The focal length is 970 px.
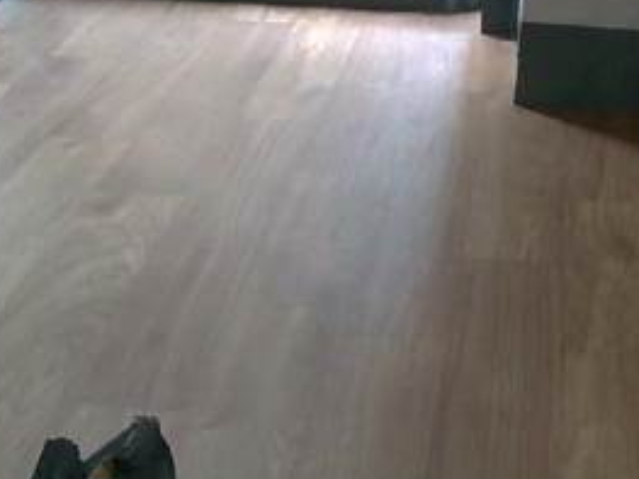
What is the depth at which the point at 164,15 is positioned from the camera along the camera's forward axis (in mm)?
1590

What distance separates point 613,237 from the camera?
3.228 feet

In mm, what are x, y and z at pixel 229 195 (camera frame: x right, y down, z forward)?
(-97, -49, 1117)

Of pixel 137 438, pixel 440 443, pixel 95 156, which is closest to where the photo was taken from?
pixel 137 438

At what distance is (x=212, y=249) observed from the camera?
1029 millimetres

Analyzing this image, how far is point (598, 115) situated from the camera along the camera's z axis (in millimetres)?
1210

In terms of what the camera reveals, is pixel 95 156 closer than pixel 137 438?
No

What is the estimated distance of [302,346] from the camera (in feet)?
2.896

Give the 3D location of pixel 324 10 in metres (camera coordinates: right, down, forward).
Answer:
(0.012, -0.365, 1.572)

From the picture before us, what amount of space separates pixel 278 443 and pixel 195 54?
80.8 centimetres

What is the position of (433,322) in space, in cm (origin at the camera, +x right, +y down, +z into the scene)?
(10.7, 7.7, 89.6)

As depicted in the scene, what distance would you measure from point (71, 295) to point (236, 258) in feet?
0.526

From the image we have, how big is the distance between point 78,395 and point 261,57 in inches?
27.91

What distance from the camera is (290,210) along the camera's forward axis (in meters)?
1.078

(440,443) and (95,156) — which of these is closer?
(440,443)

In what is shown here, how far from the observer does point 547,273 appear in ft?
3.090

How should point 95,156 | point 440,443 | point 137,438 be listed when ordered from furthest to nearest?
point 95,156 > point 440,443 > point 137,438

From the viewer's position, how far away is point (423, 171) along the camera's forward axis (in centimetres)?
112.9

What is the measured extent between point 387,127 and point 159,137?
0.284 meters

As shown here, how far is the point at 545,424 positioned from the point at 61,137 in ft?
2.482

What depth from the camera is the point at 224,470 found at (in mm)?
769

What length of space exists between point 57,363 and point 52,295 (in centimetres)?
10.6

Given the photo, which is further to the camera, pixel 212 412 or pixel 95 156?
pixel 95 156
